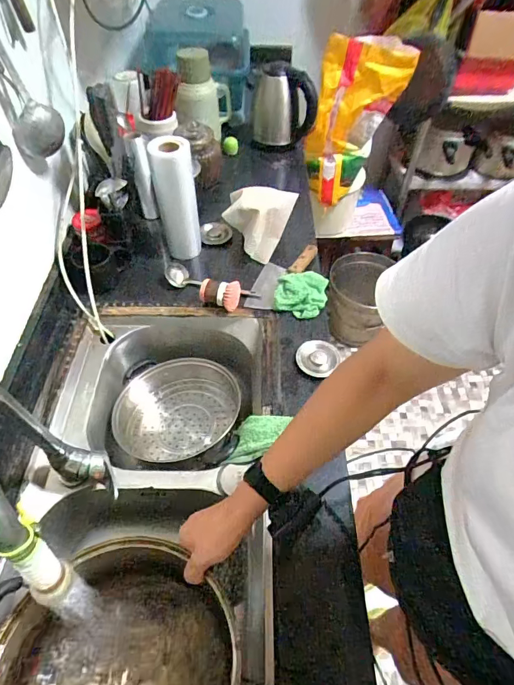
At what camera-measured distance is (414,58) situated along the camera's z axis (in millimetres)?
1116

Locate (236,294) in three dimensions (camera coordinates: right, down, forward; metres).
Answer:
(-0.041, -0.100, 0.834)

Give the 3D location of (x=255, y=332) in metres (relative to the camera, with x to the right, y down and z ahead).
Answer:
(-0.003, -0.020, 0.830)

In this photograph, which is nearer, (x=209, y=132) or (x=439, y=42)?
(x=209, y=132)

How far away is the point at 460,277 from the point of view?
0.282m

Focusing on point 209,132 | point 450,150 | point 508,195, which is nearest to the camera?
point 508,195

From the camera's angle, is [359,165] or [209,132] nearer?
[209,132]

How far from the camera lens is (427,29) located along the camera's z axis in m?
1.277

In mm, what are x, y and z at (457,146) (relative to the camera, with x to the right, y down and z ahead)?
(757, -741, 1531)

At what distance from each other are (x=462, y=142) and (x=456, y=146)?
0.023 meters

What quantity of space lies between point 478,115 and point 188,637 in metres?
1.728

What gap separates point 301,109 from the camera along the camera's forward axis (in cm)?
112.1

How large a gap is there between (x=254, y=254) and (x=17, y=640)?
29.84 inches

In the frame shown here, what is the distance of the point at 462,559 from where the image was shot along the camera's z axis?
0.399 m

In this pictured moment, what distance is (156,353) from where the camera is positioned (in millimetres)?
890

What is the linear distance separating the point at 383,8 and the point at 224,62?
0.535 meters

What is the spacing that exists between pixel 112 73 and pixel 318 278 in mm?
758

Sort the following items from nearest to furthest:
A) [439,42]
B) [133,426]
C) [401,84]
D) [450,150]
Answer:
[133,426] → [401,84] → [439,42] → [450,150]

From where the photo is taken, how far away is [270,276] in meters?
0.888

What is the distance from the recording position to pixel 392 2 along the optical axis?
1293 mm

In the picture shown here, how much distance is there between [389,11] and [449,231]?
4.746ft

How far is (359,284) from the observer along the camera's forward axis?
63.19 inches

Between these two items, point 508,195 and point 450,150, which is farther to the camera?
point 450,150
